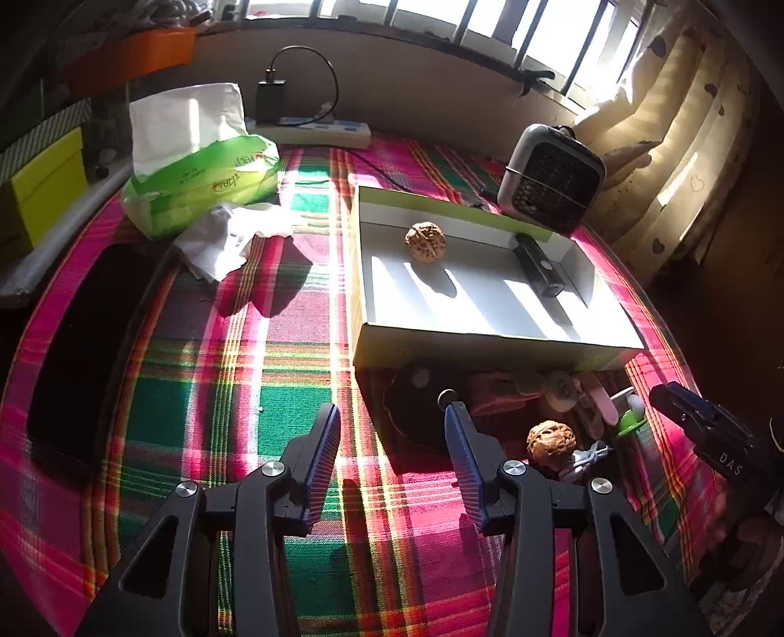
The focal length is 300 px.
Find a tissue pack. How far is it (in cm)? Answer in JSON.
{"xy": [195, 157], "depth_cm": 18.2}
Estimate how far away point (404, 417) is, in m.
0.136
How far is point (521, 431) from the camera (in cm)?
16.2
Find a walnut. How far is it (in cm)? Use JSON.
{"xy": [425, 240], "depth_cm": 21.2}
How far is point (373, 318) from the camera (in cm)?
18.1
